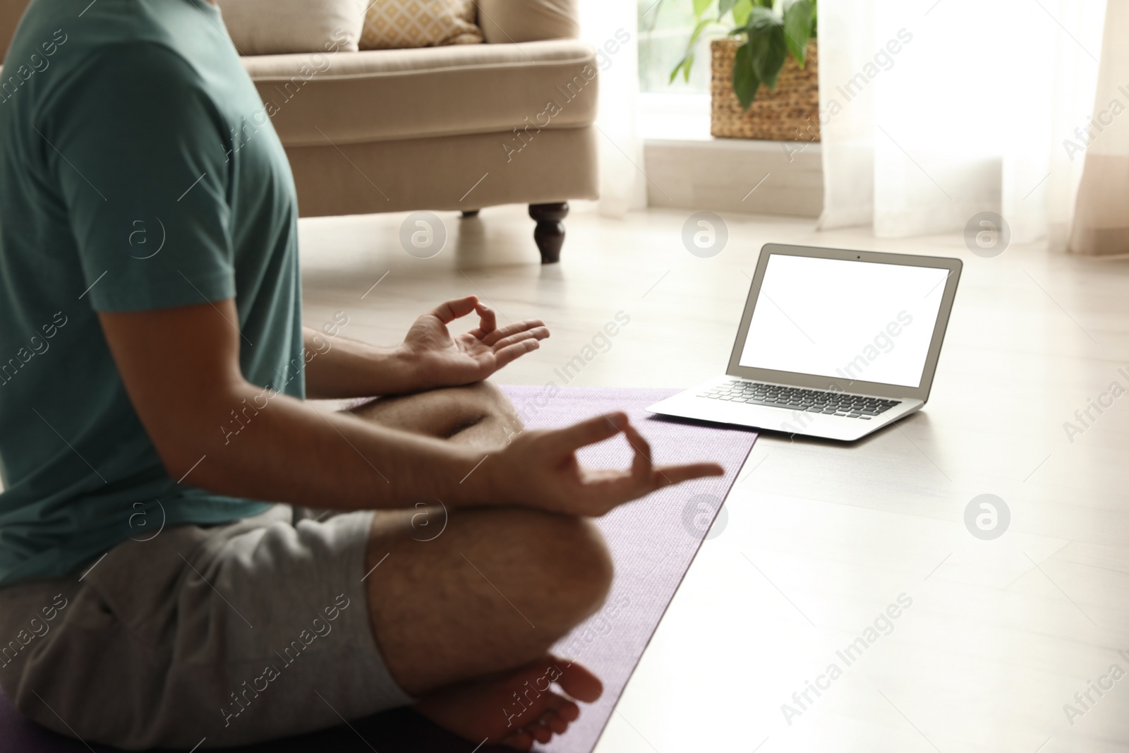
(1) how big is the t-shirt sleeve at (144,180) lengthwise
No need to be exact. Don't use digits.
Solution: Twenty-four centimetres
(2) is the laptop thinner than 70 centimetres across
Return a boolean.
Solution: True
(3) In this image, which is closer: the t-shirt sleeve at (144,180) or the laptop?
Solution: The t-shirt sleeve
